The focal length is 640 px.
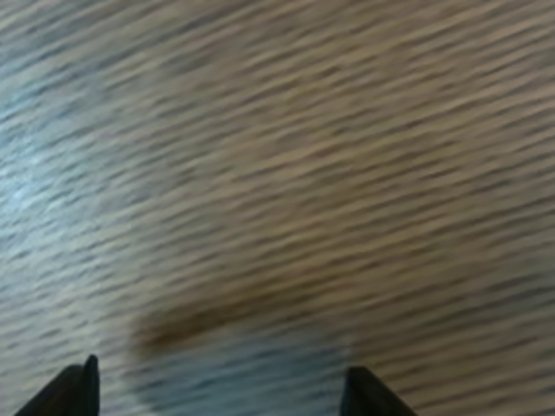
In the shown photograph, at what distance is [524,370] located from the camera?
9.8 cm

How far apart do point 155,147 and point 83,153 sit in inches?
0.47

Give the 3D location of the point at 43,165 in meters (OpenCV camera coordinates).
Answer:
(-0.038, -0.007, 0.099)

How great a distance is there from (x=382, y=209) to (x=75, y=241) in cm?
4.9

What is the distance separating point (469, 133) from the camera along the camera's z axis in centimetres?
9.1

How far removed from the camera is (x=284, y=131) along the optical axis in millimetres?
93

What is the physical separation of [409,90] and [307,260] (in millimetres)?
29

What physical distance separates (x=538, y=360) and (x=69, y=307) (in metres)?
0.073

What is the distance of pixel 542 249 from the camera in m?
0.094

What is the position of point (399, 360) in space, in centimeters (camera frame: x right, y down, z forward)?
(1.8, 2.3, 10.0)

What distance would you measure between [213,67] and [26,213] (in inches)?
1.55

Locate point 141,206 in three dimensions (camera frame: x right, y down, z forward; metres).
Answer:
(-0.021, 0.000, 0.098)

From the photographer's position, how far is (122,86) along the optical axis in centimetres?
9.4

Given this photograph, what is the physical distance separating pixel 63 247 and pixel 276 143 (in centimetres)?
3.9

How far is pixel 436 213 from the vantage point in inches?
3.70

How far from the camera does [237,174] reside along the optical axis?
9.6 centimetres

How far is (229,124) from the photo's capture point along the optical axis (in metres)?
0.094

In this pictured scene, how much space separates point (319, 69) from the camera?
3.56 inches
